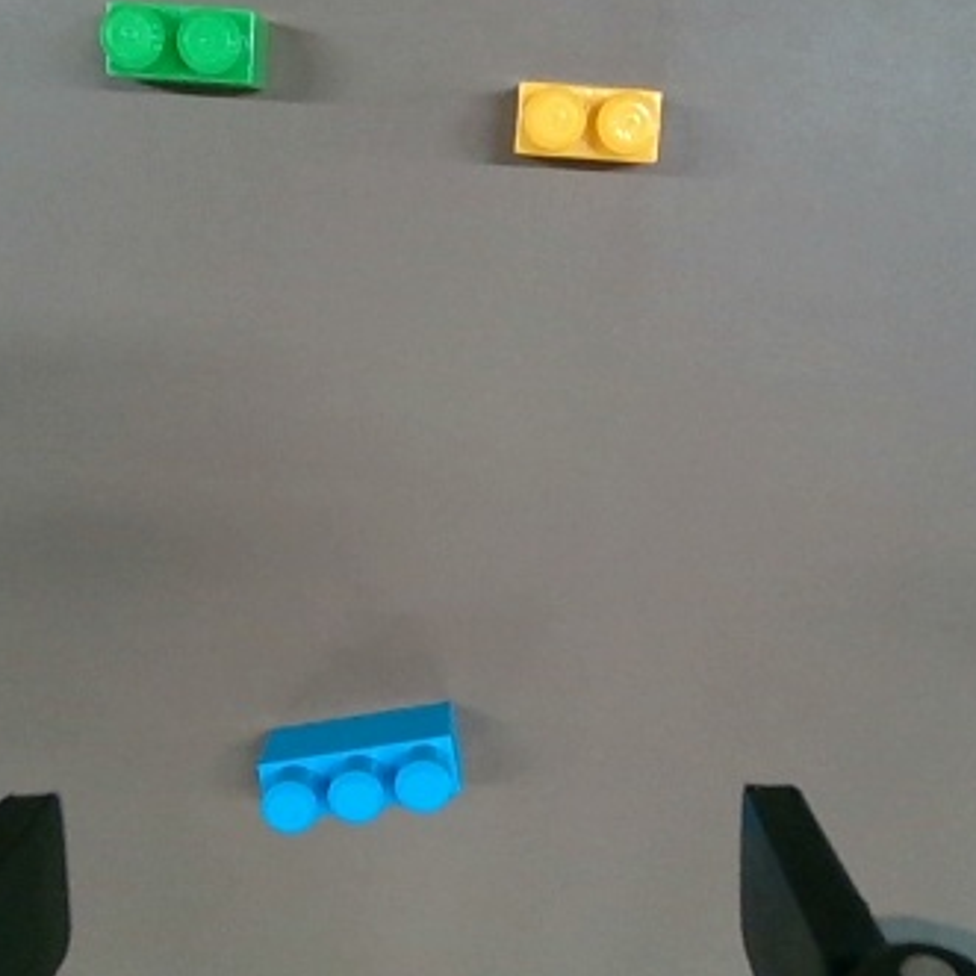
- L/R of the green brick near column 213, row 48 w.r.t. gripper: left
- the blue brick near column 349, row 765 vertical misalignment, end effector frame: down: 15.7 centimetres
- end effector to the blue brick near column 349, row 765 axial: 37.3 centimetres
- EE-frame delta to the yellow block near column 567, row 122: right: 4.7 centimetres; up: 14.3 centimetres; forward: 34.0 centimetres
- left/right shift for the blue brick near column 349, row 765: left: 5.4 centimetres
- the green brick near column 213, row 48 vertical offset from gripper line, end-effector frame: up: 17.2 centimetres
